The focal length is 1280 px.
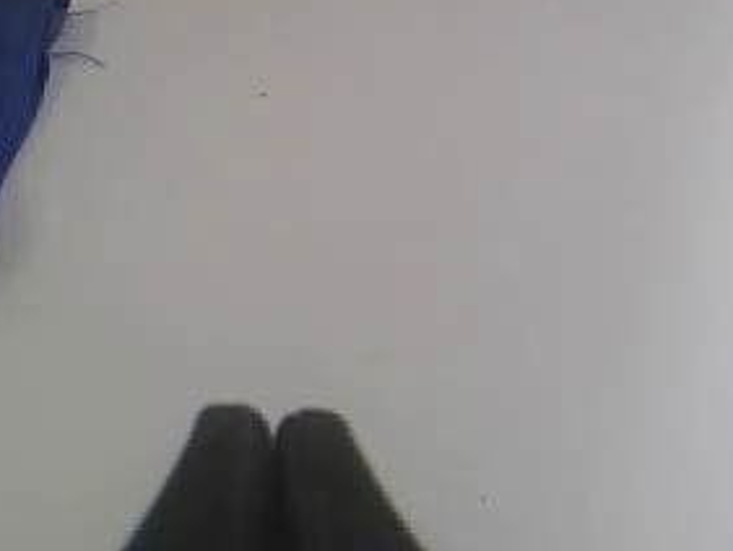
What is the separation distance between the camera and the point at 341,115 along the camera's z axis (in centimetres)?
45.4

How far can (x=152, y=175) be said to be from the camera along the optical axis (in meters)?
0.420

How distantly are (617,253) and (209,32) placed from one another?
0.186 metres

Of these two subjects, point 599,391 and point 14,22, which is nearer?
point 599,391

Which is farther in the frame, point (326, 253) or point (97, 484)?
point (326, 253)

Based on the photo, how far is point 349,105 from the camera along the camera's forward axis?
0.461 meters

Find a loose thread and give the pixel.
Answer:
[81, 53]

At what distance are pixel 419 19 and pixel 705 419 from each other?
22.1 centimetres

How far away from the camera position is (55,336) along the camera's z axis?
35.8 centimetres

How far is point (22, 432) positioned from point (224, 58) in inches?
7.72

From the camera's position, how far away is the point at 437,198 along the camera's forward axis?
421 millimetres

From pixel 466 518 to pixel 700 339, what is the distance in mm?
101

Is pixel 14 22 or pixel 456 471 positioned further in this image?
pixel 14 22

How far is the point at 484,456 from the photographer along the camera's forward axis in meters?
0.339

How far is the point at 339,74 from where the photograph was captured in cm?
47.7

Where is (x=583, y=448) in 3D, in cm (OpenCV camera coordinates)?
(5.6, 4.4, 34.4)

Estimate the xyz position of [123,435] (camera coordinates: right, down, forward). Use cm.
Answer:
(-6.3, 4.1, 33.3)

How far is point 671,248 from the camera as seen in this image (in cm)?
41.1
